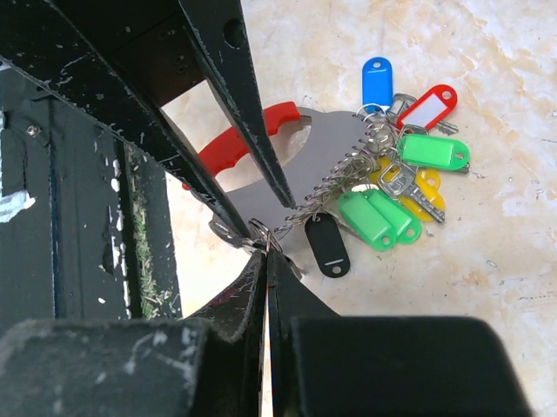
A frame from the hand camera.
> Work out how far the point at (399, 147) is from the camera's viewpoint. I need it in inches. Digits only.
9.6
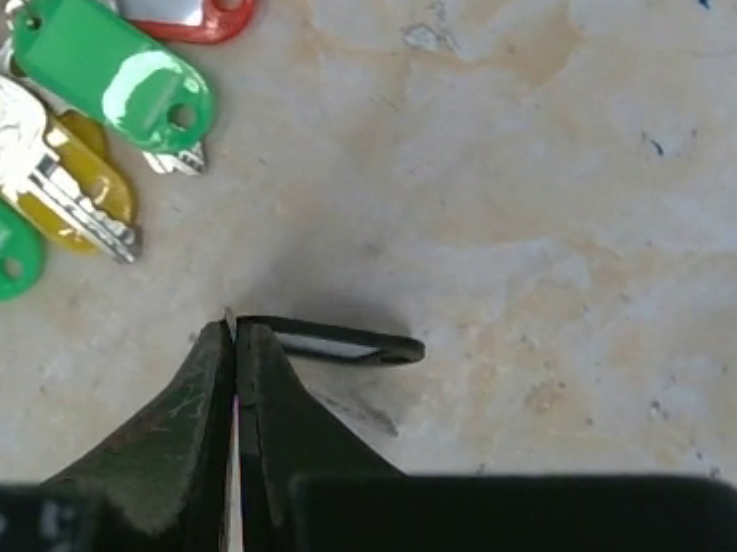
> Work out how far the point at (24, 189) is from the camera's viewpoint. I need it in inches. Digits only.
6.6
